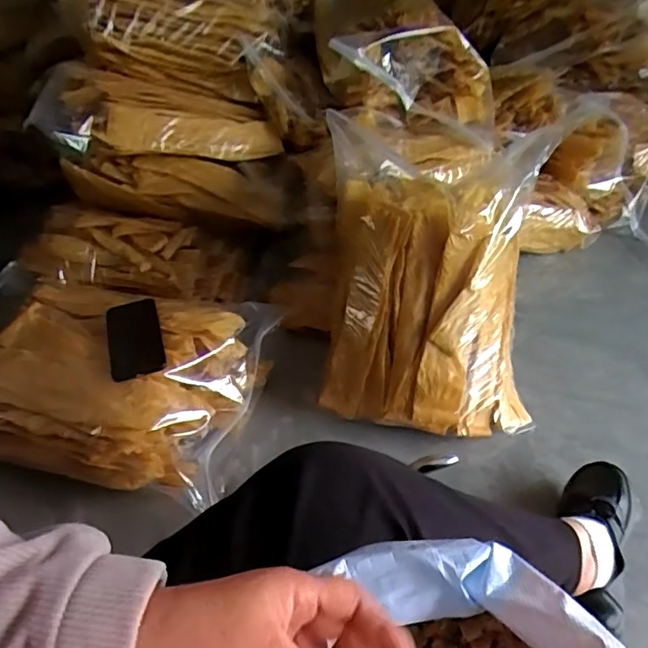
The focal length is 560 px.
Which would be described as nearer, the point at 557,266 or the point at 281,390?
the point at 281,390

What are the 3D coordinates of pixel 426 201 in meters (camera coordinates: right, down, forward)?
(0.153, -0.183, 0.841)

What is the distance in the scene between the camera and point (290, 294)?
115.7 centimetres

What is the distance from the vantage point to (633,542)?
0.77 meters

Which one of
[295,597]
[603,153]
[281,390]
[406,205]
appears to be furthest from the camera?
[603,153]

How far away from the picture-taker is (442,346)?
32.75 inches

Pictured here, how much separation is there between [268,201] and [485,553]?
0.94 metres

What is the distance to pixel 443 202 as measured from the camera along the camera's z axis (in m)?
0.83

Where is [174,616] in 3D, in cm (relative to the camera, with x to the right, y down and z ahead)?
(-7.6, 14.9, 27.6)

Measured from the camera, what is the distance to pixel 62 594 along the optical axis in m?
0.27

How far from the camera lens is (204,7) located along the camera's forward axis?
1176mm

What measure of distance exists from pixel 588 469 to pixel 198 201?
0.88 meters

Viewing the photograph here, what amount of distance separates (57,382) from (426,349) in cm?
55.4

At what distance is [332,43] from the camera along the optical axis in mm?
1003

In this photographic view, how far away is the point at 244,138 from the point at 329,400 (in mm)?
625

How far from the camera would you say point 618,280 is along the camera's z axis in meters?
1.23

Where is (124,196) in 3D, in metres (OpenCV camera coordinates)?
(-0.419, -0.267, 1.177)

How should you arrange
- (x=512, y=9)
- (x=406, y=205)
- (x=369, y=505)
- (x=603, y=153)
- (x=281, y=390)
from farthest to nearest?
(x=512, y=9)
(x=603, y=153)
(x=281, y=390)
(x=406, y=205)
(x=369, y=505)

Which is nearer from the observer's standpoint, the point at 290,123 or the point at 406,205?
the point at 406,205

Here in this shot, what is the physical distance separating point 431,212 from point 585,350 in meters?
0.48

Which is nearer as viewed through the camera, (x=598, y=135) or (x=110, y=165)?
(x=110, y=165)

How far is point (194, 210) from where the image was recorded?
1.17m

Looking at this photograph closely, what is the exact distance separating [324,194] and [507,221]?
13.85 inches
